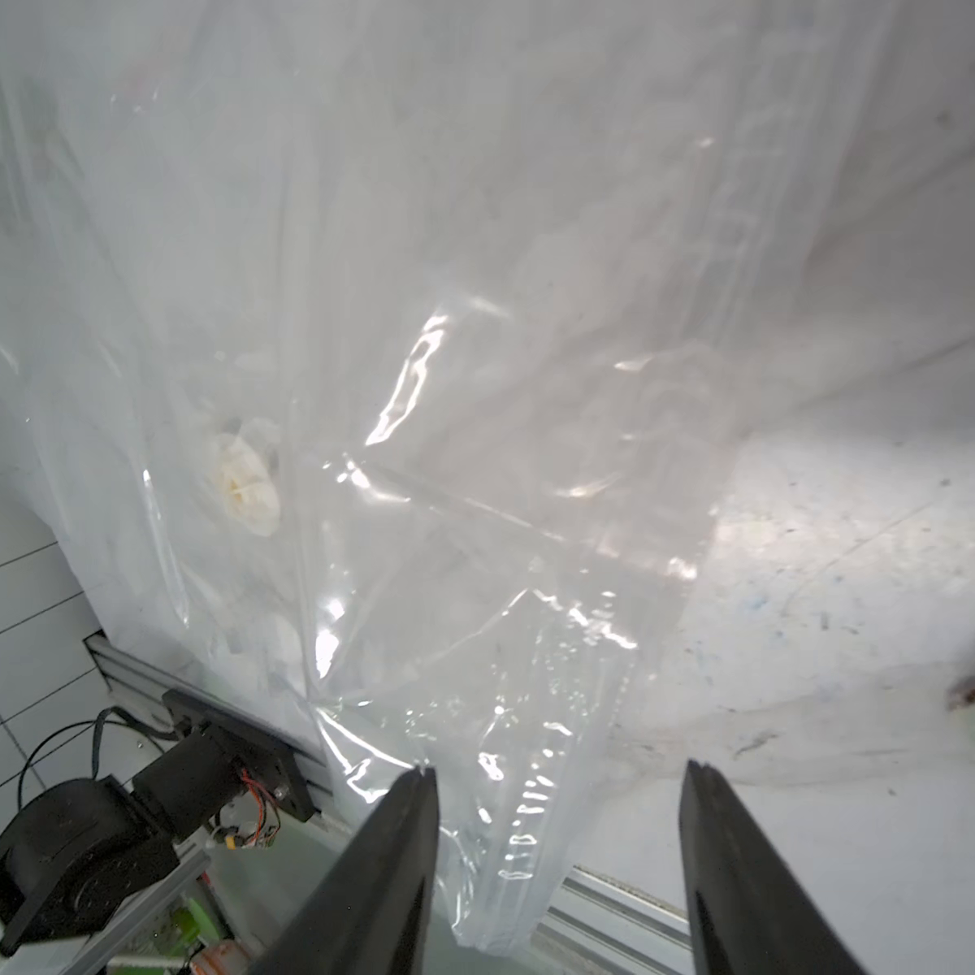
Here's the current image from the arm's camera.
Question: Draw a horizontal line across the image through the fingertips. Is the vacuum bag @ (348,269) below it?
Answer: No.

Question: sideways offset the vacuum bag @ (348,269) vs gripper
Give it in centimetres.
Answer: Something like 8 cm left.

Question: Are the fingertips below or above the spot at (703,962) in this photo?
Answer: In the photo, the fingertips are above the spot at (703,962).

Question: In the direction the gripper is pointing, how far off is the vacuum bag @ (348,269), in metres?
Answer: The vacuum bag @ (348,269): 0.15 m.

